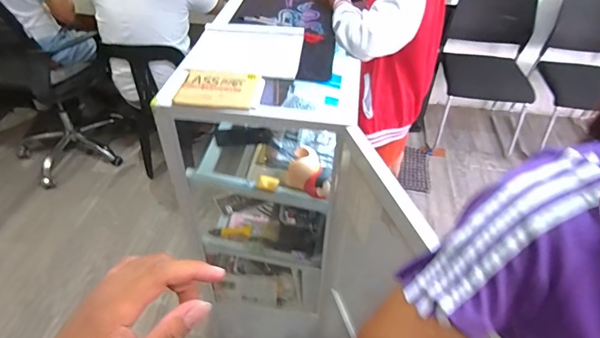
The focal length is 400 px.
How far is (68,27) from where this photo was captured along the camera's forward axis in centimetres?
195.0

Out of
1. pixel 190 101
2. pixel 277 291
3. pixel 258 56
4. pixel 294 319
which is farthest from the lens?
pixel 294 319

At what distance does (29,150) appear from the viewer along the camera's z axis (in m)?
2.169

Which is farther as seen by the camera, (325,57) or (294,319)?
(294,319)

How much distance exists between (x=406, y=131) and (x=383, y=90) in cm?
24.1

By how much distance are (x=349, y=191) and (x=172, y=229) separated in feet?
4.465

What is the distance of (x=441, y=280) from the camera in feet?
1.252

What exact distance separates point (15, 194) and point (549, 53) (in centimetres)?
286.9

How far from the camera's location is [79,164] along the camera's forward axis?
7.126 feet

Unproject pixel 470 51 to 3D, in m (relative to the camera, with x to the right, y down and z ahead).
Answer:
(0.947, -0.656, 2.193)

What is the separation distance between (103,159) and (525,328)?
7.273ft

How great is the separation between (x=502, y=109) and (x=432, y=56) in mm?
1640

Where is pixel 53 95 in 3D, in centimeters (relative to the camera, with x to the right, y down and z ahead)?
(-110.2, -32.8, 180.3)

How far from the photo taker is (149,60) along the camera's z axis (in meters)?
1.698

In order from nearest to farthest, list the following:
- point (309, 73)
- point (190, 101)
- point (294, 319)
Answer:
1. point (190, 101)
2. point (309, 73)
3. point (294, 319)

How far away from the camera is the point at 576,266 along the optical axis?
0.340 m

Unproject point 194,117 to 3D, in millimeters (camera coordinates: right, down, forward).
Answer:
(-226, -110, 854)

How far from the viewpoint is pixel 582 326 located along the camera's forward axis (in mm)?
366

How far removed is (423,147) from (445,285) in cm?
205.7

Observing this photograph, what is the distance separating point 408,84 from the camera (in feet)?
3.731

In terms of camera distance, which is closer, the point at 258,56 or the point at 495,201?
the point at 495,201

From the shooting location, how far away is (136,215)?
195.1cm

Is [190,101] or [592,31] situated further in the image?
[592,31]
